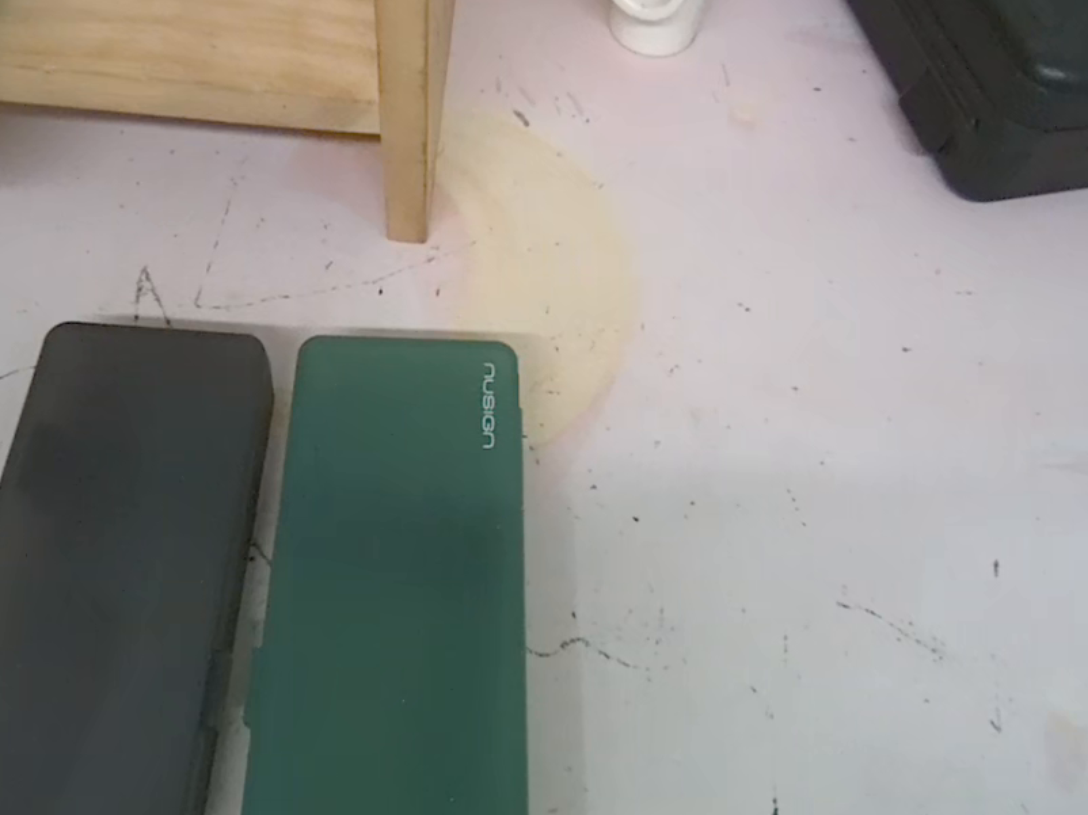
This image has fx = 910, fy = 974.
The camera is 263 millimeters above the table.
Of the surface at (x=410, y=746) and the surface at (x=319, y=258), the surface at (x=319, y=258) is lower.
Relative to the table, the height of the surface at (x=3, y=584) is 24 millimeters.
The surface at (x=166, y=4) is 66 millimeters above the table.
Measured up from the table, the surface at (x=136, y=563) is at 24 millimeters.
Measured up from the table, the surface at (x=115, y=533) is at 24 millimeters.
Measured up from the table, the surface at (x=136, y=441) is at 25 millimeters.
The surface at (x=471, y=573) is 26 millimeters above the table.
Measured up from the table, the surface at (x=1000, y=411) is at 0 millimeters.
